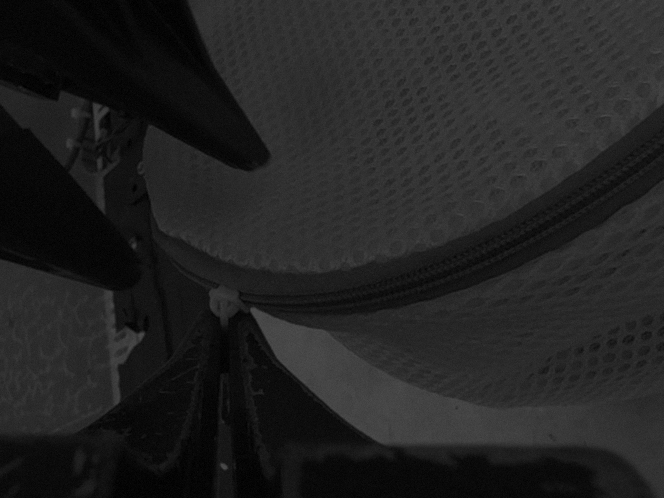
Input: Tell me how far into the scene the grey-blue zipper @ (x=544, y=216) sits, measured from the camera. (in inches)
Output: 4.2
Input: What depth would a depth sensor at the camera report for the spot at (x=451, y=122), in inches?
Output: 5.2
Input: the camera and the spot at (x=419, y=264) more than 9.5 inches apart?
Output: no
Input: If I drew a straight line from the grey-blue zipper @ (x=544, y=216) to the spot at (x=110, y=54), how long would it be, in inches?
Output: 3.4
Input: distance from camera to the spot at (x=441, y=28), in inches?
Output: 5.8
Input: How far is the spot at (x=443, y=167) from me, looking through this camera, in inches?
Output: 5.0
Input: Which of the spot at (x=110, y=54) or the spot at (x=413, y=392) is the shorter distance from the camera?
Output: spot at (x=110, y=54)
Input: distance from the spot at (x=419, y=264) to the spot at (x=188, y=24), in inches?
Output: 3.1
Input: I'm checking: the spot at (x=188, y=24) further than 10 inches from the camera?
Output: no
